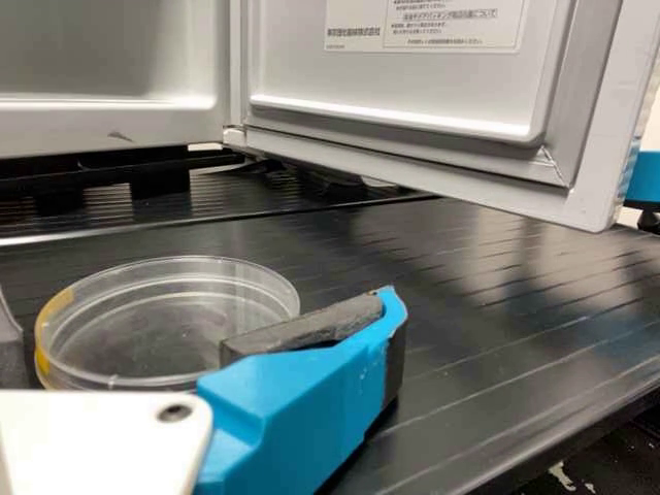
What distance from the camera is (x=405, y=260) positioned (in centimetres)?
30.6

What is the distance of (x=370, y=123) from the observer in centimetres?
34.4

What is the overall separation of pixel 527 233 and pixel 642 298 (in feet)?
0.397

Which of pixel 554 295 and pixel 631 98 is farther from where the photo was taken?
pixel 554 295

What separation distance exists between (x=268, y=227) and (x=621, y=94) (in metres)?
0.238

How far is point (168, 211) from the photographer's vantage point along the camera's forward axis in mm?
390

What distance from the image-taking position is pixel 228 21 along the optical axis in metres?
0.470

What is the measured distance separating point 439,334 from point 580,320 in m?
0.080

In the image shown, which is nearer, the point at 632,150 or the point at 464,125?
the point at 632,150

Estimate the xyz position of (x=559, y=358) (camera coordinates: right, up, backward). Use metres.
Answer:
(0.100, -0.049, -0.200)

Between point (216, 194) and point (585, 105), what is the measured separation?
325mm

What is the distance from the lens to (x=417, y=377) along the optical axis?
181 mm

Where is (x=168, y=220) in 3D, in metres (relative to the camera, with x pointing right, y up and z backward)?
(-0.124, 0.019, -0.366)

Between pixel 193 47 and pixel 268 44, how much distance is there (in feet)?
0.359

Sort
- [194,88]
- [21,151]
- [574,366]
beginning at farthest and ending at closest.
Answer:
1. [194,88]
2. [21,151]
3. [574,366]

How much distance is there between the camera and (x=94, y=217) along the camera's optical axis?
1.188ft

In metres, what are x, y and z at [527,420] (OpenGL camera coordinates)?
(0.070, -0.061, -0.161)

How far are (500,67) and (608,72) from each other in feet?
0.187

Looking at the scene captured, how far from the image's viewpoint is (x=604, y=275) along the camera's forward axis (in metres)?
0.299

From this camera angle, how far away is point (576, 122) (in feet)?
0.777

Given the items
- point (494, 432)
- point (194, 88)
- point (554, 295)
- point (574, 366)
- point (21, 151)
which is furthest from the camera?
point (194, 88)

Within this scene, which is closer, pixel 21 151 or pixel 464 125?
pixel 464 125

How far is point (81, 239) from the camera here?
0.312 meters
